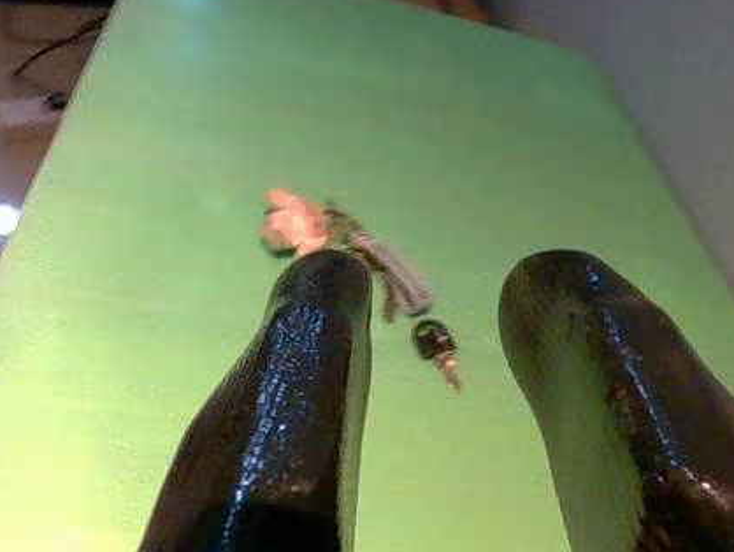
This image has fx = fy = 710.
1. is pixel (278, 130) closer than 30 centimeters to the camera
No.
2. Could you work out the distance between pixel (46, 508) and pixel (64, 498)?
0.7 centimeters.
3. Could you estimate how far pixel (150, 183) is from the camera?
41.7 centimeters.
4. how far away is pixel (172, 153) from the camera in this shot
44.3 centimeters.
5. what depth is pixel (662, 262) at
51.3 centimeters.
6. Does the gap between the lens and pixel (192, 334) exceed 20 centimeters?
Yes.
